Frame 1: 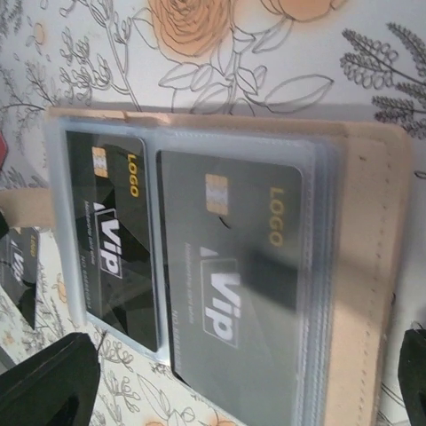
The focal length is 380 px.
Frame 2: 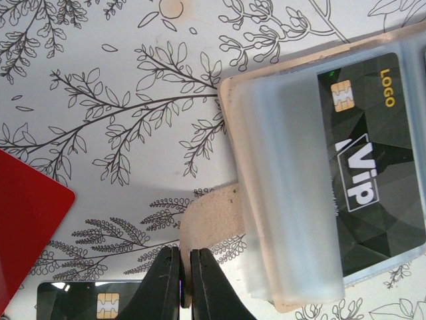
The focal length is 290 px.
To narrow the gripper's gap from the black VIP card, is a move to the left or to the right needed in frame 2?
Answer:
right
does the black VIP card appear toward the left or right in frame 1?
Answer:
left
